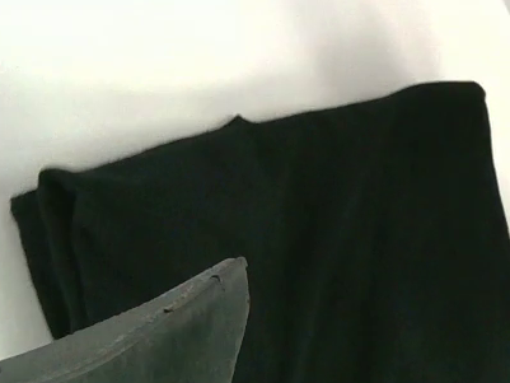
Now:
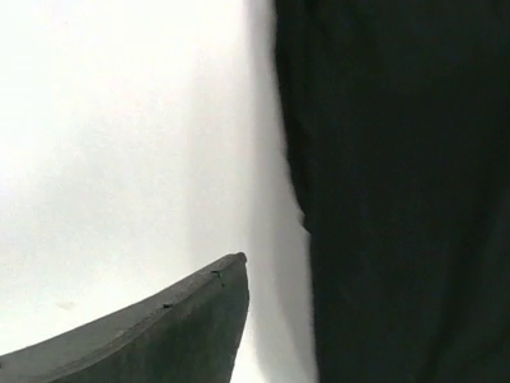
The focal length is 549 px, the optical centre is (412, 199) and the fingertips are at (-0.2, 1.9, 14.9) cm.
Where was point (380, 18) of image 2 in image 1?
[145, 208]
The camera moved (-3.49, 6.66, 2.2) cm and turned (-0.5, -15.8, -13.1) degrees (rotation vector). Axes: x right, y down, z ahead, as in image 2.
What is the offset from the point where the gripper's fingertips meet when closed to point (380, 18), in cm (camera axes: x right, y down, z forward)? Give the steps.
Match in image 1: (145, 208)
Lens distortion: small
Corrected for the turn = (145, 208) rotated by (0.5, 15.8, 13.1) degrees = (318, 163)
Shift in y = 163 - 18 = 145 px
Pixels from centre = 163 - 199 = -36 px
Depth = (focal length · move down - pixels from centre · move ahead) / shift = (549 · 6.66 - (-36) · 2.2) / 145 = (3656.34 - (-79.2)) / 145 = 3735.54 / 145 = 25.8 cm
Right of the camera = (x - centre x) · depth / focal length = (380 - 412) · 25.8 / 549 = -1.5 cm
Down from the camera = (y - centre y) · depth / focal length = (18 - 199) · 25.8 / 549 = -8.5 cm
Offset = (right, down, depth) - fingertips = (-1.5, -8.5, 25.8) - (-0.2, 1.9, 14.9) = (-1.3, -10.4, 10.9) cm
Between the fingers? no
